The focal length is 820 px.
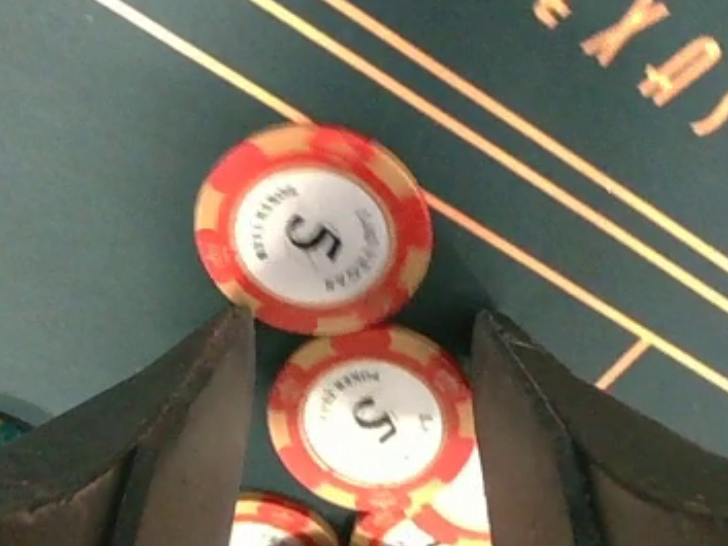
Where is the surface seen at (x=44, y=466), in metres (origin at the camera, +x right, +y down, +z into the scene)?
(-0.030, 0.018, 0.077)

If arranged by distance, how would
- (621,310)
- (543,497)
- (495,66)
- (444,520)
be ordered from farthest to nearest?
1. (444,520)
2. (621,310)
3. (495,66)
4. (543,497)

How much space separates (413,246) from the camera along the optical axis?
0.14 meters

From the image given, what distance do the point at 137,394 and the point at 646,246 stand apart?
8.8 cm

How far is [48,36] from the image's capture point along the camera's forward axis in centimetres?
12.4

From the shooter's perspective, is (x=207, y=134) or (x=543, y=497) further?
(x=207, y=134)

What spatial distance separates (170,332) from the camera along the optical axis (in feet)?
0.50

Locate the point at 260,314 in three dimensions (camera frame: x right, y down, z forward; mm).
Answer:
(-18, 7, 146)

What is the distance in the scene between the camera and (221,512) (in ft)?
0.40

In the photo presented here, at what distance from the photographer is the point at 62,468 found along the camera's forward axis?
7.7 cm

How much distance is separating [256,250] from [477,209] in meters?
0.04

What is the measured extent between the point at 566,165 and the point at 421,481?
0.07 m

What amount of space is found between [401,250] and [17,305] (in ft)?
0.24

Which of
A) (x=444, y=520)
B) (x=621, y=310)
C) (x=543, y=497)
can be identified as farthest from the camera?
(x=444, y=520)

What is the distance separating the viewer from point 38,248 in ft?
0.47

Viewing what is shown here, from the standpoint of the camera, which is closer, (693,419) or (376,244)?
(376,244)

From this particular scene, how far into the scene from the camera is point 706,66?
122 millimetres

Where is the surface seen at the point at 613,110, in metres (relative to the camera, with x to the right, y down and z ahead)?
(0.040, -0.026, 0.126)

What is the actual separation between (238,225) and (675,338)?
8.2cm

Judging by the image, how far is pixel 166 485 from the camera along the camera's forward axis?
3.47 inches

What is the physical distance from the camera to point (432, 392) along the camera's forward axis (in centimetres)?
14.8

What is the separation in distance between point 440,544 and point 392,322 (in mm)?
56

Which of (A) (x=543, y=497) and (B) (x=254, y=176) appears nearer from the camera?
(A) (x=543, y=497)
